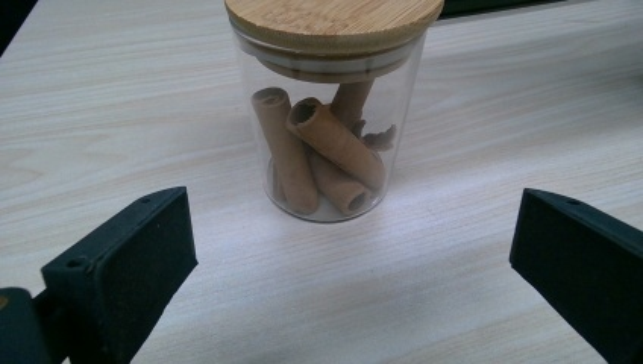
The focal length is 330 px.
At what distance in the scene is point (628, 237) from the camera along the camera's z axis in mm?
65

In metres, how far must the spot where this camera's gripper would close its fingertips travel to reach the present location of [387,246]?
0.044

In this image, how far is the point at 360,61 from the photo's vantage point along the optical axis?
0.089 m

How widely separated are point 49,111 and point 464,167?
0.833 ft

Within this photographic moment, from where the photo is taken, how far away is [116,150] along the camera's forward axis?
0.185 meters

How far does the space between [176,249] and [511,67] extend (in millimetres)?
253

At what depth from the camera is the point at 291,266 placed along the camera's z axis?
141 millimetres

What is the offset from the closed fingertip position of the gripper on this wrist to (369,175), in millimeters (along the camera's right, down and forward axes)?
(10, -10, 20)

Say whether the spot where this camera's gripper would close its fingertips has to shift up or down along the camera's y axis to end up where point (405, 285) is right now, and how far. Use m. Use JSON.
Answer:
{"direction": "down", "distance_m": 0.035}

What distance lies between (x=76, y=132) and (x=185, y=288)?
0.430ft

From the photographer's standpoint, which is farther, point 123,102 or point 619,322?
point 123,102

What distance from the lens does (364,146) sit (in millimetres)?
119

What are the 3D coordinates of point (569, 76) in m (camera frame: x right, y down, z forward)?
(0.174, -0.074, 0.229)

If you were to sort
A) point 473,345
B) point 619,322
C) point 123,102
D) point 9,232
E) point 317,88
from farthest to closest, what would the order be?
1. point 123,102
2. point 9,232
3. point 473,345
4. point 317,88
5. point 619,322

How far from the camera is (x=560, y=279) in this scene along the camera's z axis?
77mm

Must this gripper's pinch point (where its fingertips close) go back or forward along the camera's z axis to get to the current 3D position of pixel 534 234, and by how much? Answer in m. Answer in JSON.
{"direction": "back", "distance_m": 0.030}

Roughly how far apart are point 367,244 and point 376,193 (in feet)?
0.077

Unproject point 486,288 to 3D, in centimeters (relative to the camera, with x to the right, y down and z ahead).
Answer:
(6.7, 4.4, 13.4)

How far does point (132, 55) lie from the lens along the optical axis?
0.249m

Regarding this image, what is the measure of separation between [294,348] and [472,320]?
6.8 centimetres

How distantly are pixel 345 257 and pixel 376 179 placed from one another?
0.119 feet

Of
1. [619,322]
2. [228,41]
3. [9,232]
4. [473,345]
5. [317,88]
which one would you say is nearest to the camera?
[619,322]

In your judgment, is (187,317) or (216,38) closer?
(187,317)

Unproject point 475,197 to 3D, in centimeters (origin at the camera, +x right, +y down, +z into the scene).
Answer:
(7.6, 0.8, 16.3)

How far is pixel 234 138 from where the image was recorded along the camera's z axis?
191 millimetres

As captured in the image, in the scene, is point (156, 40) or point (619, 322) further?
point (156, 40)

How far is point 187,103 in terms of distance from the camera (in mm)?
212
